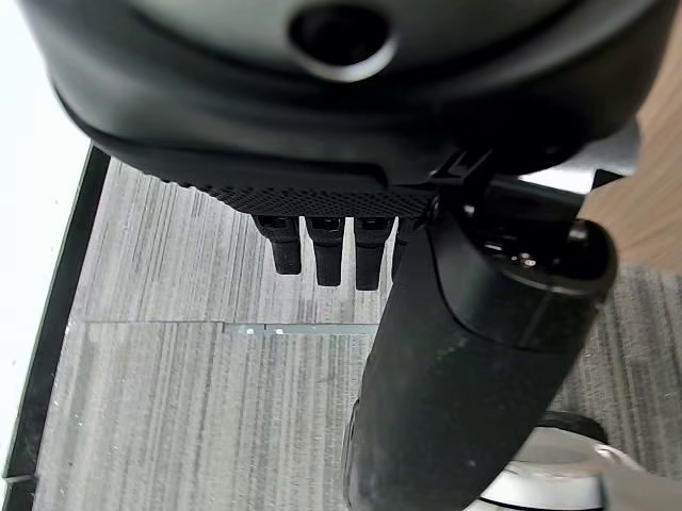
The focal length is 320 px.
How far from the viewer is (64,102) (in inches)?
2.40

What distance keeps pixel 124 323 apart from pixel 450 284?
717mm

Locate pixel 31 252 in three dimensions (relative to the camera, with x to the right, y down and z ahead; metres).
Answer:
(-0.598, -0.026, 0.595)

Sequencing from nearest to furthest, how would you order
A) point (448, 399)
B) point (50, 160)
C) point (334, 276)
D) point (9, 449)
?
point (448, 399), point (334, 276), point (9, 449), point (50, 160)

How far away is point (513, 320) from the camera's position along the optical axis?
0.066 m

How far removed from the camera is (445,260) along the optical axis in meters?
0.071

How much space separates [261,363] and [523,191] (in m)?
0.574

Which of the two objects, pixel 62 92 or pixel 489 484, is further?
pixel 489 484

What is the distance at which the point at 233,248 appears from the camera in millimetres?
640

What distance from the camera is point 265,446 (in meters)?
0.531

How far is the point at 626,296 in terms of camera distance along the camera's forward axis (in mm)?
480

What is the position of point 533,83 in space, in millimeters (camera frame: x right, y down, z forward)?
(28, -29, 51)

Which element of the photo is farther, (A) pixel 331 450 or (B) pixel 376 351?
(A) pixel 331 450

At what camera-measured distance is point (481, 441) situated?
0.273 ft

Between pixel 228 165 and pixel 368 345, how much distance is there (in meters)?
0.504

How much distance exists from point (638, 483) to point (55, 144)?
948 millimetres

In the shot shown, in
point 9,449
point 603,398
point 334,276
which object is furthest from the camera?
point 9,449

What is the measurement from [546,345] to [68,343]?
2.690 ft

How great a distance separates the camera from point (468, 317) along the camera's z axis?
7.0cm

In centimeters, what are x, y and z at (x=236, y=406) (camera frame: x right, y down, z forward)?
(-20.5, 23.8, 55.5)

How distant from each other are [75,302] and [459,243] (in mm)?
819

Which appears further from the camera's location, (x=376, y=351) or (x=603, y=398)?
(x=603, y=398)

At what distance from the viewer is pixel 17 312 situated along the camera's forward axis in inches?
22.48
